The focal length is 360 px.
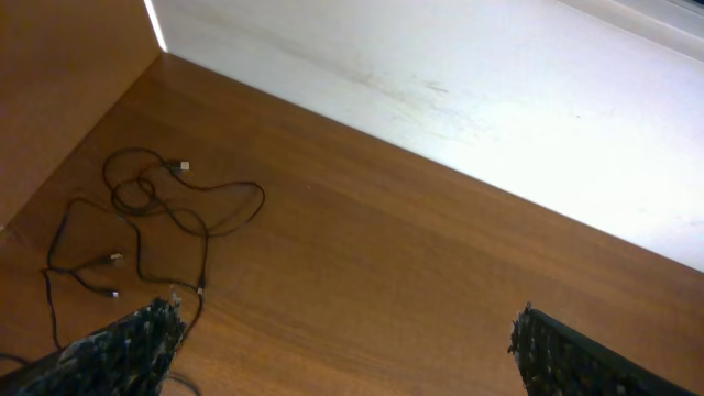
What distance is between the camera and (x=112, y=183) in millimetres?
577

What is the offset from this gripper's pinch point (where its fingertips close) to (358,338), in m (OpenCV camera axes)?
(0.009, 0.183, 0.459)

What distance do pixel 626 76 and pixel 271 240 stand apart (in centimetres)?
56.2

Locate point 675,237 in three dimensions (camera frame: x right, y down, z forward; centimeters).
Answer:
(63.4, 7.5, 69.2)

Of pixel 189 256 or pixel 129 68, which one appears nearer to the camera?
pixel 189 256

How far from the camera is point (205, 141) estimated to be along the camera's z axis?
0.648 meters

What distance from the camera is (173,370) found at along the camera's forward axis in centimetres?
48.4

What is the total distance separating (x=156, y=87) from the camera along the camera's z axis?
67.6 centimetres

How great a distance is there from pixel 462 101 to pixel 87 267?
629 mm

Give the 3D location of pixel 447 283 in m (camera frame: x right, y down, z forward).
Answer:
(0.166, 0.148, 0.626)

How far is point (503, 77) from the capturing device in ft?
1.732

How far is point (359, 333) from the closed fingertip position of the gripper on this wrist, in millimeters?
495

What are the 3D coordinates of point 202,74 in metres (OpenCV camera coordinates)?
(-0.300, -0.250, 0.712)

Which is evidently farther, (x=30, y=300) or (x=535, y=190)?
(x=535, y=190)

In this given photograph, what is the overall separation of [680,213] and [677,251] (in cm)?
14.4

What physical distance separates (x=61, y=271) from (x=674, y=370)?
1.037 meters

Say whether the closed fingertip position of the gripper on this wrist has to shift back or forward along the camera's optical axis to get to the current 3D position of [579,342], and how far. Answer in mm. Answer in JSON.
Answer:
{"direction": "back", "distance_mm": 21}

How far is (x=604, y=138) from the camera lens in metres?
0.556

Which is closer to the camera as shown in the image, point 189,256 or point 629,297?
point 189,256

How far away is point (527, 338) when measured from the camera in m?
0.094

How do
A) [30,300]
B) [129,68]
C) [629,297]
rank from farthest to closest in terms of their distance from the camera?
[629,297], [129,68], [30,300]

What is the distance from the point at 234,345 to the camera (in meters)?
0.513

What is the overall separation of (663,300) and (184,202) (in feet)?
3.062

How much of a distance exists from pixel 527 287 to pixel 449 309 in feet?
0.551

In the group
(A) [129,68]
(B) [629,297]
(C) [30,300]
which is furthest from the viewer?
(B) [629,297]

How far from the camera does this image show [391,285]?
1.979 feet

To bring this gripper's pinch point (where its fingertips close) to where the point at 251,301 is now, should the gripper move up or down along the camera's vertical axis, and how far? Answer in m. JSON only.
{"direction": "down", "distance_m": 0.123}
